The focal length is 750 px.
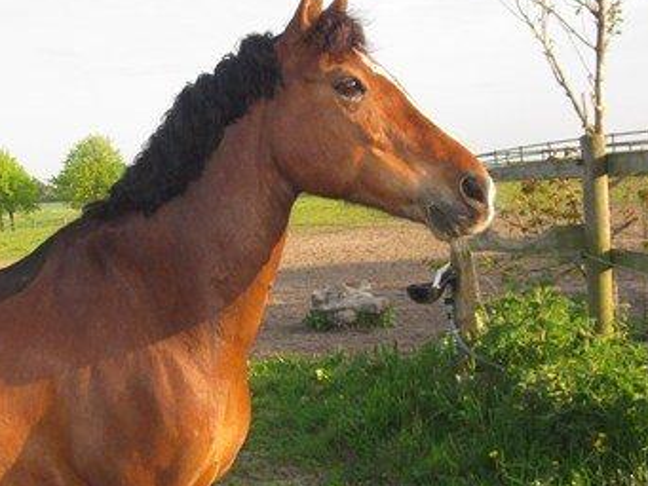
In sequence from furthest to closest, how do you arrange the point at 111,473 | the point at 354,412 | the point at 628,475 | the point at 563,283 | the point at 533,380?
1. the point at 563,283
2. the point at 354,412
3. the point at 533,380
4. the point at 628,475
5. the point at 111,473

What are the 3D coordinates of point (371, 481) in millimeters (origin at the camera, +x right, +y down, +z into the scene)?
(320, 1646, 5293)

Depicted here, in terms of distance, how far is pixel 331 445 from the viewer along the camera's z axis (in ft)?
19.4

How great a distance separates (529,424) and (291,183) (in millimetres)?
2888

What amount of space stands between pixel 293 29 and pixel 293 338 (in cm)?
770

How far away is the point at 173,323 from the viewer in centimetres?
259

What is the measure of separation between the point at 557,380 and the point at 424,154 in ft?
8.84

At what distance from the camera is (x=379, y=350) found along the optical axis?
7.75m

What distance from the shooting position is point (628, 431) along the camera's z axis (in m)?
4.34

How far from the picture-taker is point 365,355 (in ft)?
23.7

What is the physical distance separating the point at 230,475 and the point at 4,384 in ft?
11.3

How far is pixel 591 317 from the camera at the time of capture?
18.4 ft

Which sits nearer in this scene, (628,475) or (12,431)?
(12,431)

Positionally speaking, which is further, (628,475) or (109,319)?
(628,475)

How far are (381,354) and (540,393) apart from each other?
260cm

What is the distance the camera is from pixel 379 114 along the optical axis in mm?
2673

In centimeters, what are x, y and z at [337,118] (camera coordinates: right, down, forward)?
(4, -43, 264)

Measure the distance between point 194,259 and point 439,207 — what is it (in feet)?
2.89

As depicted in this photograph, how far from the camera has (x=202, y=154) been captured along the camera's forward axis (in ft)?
8.78

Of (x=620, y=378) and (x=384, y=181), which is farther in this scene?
(x=620, y=378)

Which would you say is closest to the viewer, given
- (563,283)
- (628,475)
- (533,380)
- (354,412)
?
(628,475)

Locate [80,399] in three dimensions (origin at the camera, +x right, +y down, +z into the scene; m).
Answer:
(-0.81, 0.53, 2.46)

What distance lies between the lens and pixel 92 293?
2.59 metres
